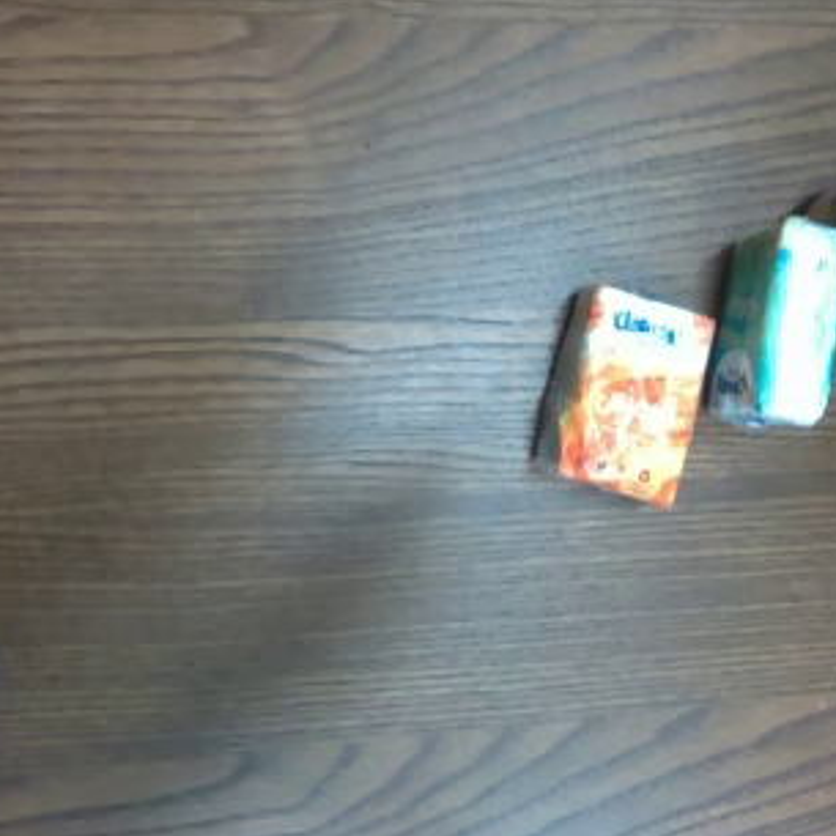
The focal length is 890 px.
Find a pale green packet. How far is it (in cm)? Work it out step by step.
Pixel: (771, 379)
Opposite edges: (764, 424), (797, 218)
Apparent span = √((797 − 764)² + (424 − 218)²) = 209 px
Physical span ≈ 7.6 cm
Distance from the camera = focal length × physical span / apparent span = 890 × 7.6 / 209 = 32.4 cm
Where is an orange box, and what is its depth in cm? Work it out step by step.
Pixel: (631, 371)
Opposite edges: (598, 487), (653, 303)
Apparent span = √((653 − 598)² + (487 − 303)²) = 192 px
Physical span ≈ 7.3 cm
Distance from the camera = focal length × physical span / apparent span = 890 × 7.3 / 192 = 33.8 cm
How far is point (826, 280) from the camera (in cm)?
32.4
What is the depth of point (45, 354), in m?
0.332
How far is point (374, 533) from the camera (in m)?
0.346
